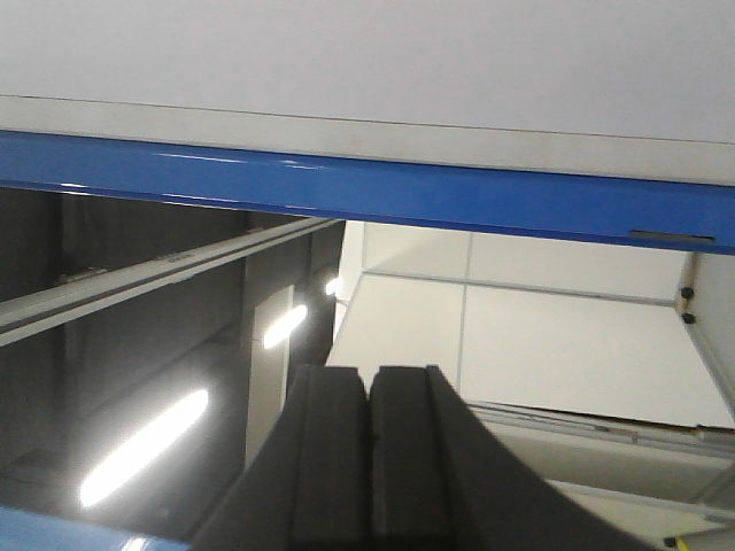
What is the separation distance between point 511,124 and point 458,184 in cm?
6.8

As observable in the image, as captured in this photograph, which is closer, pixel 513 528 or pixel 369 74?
pixel 513 528

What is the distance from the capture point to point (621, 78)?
0.473m

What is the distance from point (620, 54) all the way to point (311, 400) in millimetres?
471

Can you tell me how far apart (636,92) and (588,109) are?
39 millimetres

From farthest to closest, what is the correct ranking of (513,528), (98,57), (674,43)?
(98,57) → (674,43) → (513,528)

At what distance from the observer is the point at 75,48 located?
1.846 ft

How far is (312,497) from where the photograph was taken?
0.253ft

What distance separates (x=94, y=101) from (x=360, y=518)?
0.594 m

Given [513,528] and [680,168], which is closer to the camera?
[513,528]

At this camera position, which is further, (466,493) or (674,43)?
(674,43)

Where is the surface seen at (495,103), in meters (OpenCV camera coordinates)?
(0.112, -0.133, 0.495)

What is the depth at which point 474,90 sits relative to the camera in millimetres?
497

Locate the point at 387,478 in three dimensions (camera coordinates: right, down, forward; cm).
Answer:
(0.3, 3.2, 8.2)

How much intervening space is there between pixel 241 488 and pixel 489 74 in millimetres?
471

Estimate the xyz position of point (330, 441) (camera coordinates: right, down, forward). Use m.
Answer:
(-0.006, 0.029, 0.089)

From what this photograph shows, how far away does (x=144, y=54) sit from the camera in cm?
55.0

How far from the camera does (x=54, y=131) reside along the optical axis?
22.85 inches

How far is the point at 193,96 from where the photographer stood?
548 millimetres

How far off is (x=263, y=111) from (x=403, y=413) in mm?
481

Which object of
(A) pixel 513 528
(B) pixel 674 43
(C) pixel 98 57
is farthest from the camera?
(C) pixel 98 57

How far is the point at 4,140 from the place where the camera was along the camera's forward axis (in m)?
0.585

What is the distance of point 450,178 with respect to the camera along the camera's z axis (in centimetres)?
50.9
